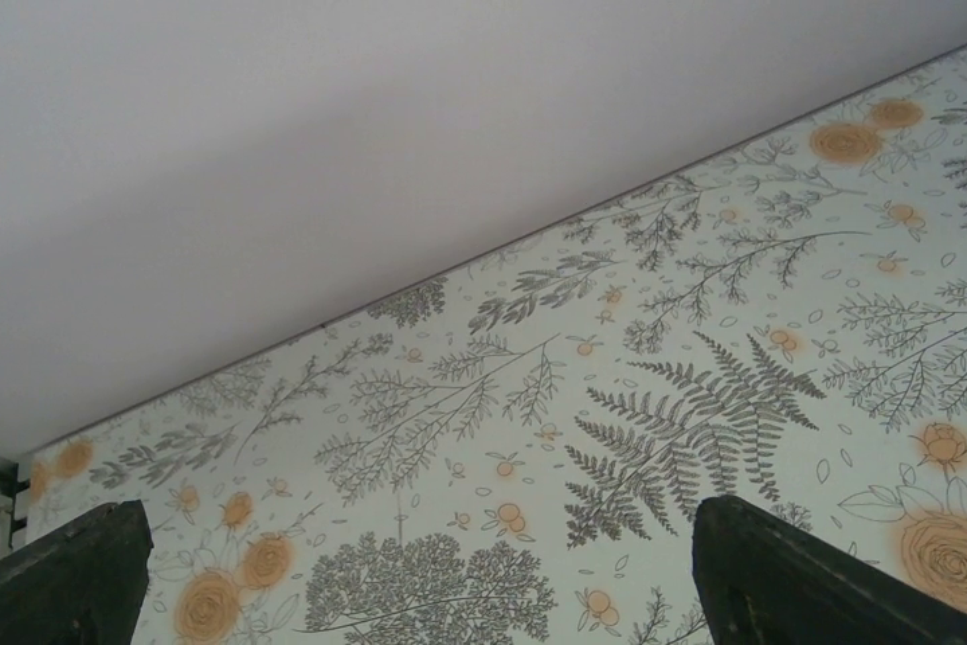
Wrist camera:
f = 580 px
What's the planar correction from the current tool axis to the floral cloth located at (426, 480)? right: 0.007 metres / down: 0.152 metres
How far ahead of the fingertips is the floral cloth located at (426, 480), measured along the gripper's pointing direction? about 0.192 metres
